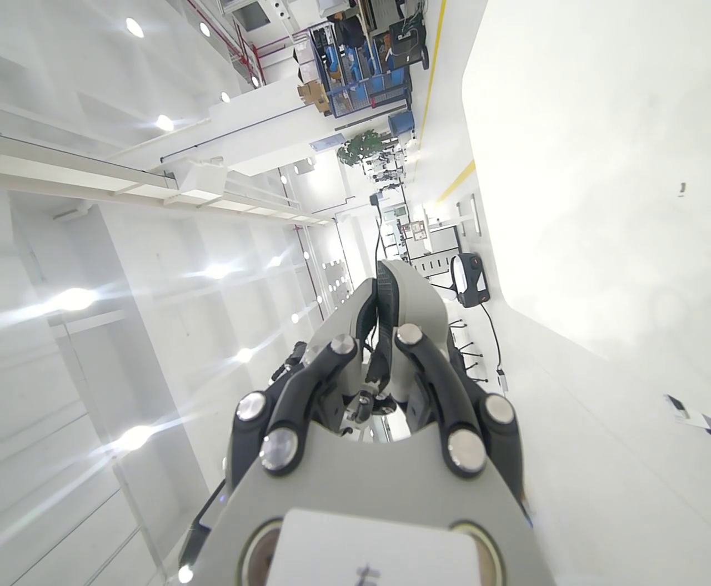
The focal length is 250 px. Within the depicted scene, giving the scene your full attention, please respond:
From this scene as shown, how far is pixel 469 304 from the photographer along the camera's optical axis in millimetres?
2953

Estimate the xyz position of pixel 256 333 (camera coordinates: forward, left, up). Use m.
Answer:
(5.512, 2.694, -1.327)

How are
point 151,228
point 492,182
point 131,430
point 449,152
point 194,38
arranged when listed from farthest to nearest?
point 194,38
point 151,228
point 131,430
point 449,152
point 492,182

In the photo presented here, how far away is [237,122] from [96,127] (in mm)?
1998

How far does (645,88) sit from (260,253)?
683.0 cm

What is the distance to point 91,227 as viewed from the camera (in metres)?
3.579

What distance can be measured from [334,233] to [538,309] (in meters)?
7.657

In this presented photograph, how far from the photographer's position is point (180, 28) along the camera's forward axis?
4974 mm

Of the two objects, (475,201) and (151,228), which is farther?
(151,228)

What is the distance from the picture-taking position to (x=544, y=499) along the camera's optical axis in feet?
9.243

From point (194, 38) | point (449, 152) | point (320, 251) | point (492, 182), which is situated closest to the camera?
point (492, 182)

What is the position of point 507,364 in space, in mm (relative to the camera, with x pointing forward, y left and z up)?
(2951, -1569, -1089)

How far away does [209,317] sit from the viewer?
467.9 cm

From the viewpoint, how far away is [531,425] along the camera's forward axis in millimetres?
2641

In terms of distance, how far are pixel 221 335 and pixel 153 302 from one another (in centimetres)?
125.5

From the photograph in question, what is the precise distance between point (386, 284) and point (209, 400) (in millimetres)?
5535

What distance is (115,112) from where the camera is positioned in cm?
406.8

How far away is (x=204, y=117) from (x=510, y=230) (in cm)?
667.5

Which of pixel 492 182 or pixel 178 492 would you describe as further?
pixel 178 492

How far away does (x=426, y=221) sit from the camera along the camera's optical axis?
2851 mm

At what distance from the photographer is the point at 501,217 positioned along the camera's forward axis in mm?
561

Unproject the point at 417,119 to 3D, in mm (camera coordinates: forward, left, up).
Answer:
(4549, -749, 2850)

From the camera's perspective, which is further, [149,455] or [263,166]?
[263,166]
